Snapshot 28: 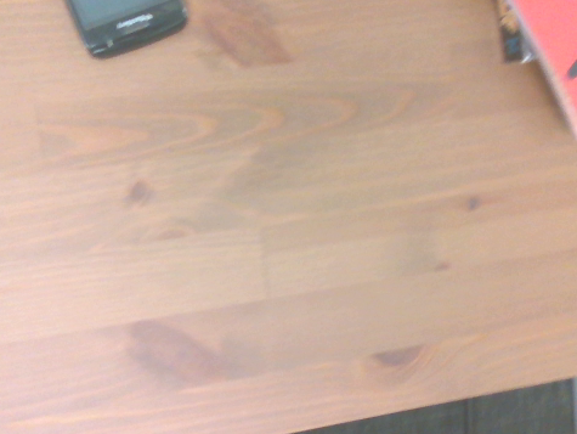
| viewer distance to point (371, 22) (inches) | 18 |
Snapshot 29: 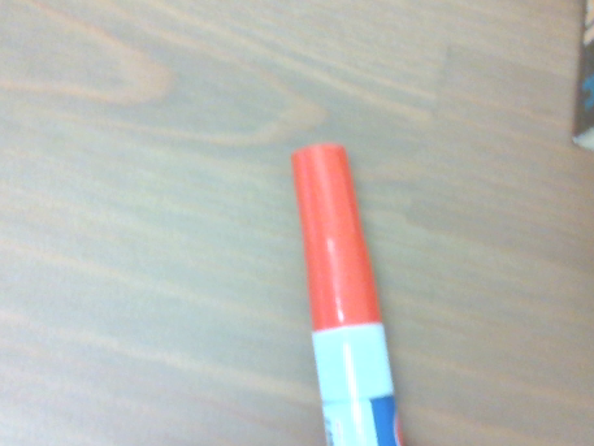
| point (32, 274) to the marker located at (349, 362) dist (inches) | 3 |
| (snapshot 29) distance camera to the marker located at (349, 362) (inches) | 7 |
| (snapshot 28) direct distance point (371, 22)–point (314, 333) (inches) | 8 |
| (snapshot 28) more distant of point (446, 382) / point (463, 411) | point (463, 411) |
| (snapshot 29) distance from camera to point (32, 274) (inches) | 7 |
